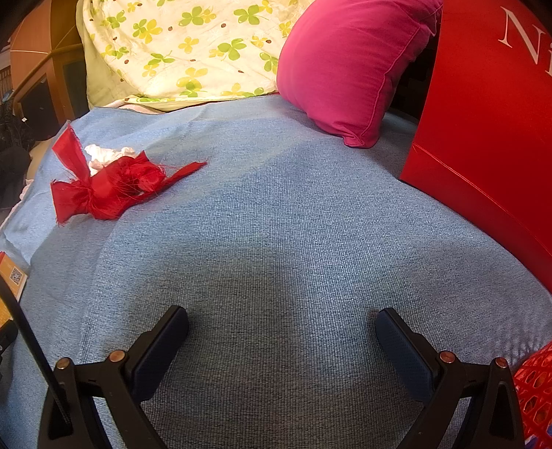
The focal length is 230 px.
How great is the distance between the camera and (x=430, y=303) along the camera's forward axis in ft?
0.335

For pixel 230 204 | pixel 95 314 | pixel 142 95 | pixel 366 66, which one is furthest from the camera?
pixel 142 95

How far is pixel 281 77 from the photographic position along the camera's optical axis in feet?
1.194

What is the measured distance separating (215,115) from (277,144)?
0.690 feet

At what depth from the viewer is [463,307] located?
0.096 metres

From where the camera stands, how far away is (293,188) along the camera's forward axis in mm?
177

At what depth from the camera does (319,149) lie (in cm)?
22.3

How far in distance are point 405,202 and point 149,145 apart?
34.2cm

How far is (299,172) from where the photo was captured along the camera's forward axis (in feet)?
0.628

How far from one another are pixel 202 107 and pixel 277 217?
17.51 inches

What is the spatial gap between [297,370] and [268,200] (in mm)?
116

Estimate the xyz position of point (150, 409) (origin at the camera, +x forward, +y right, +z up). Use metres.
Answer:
(0.066, -0.060, -0.084)

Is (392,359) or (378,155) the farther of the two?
(378,155)

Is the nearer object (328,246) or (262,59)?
(328,246)

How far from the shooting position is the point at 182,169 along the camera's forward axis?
0.204 m

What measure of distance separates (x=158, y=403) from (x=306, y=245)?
0.399 feet

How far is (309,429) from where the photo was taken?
6.3 centimetres

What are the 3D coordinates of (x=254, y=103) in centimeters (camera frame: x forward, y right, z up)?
(43.8, -4.7, 26.3)

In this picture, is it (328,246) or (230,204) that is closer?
(328,246)

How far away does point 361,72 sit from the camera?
200mm

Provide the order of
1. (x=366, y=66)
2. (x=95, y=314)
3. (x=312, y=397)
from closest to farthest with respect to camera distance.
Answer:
(x=312, y=397) < (x=95, y=314) < (x=366, y=66)

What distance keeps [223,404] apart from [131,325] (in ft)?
0.216

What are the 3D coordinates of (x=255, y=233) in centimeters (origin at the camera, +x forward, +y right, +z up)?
(14.4, -1.3, -0.6)
